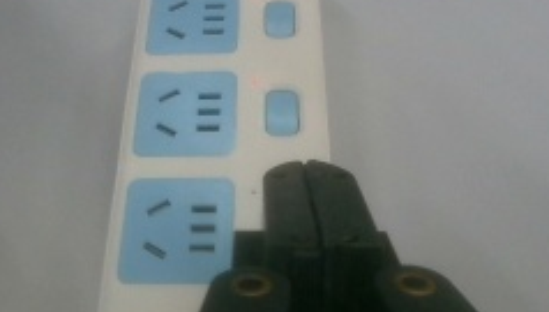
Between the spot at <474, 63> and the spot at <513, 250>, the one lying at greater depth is the spot at <474, 63>.
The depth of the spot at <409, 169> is 20cm.
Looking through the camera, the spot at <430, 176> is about 19cm away.
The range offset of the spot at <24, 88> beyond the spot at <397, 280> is 14cm.
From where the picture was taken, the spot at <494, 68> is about 22cm away.
